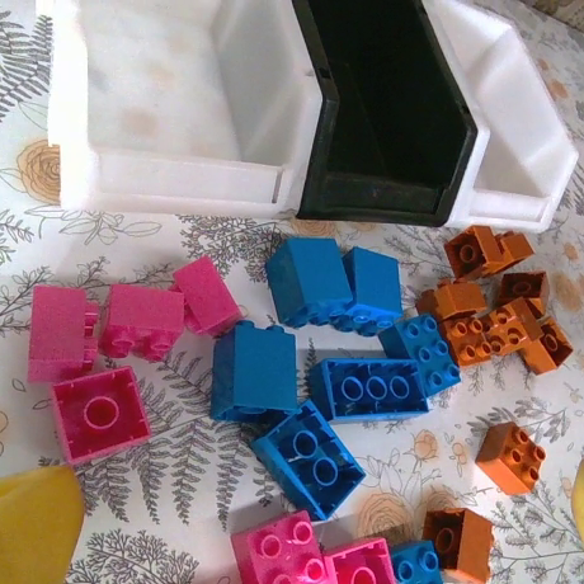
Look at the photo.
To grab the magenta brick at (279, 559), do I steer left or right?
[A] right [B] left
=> [B]
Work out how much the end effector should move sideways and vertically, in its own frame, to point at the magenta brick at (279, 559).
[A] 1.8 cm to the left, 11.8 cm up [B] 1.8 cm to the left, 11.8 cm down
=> [B]
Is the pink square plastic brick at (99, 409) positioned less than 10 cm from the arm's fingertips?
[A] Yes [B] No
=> [B]
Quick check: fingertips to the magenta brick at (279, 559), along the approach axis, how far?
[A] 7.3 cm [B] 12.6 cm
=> [A]
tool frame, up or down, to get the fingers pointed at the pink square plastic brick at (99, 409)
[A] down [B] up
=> [A]
